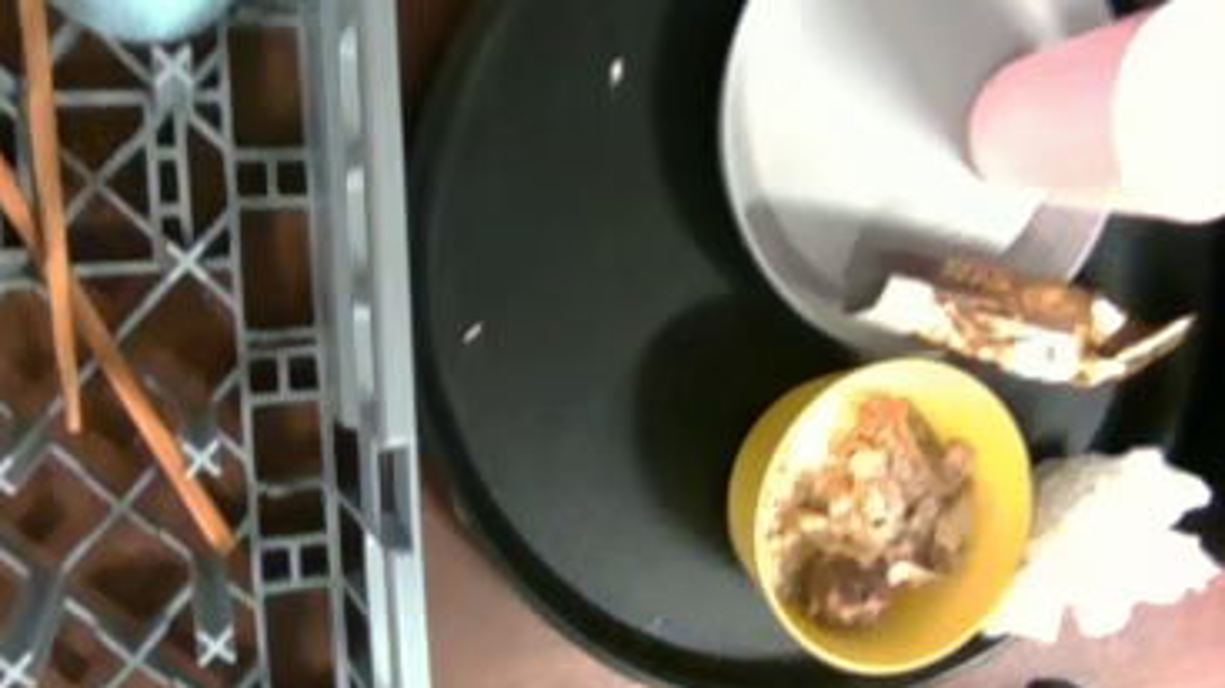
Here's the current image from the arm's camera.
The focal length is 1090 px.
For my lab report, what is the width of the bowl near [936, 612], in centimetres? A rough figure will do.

approximately 12 cm

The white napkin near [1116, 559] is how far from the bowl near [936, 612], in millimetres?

approximately 68 mm

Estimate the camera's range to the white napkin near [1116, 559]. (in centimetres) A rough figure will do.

approximately 40 cm

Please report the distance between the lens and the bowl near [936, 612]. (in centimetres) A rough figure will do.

approximately 43 cm

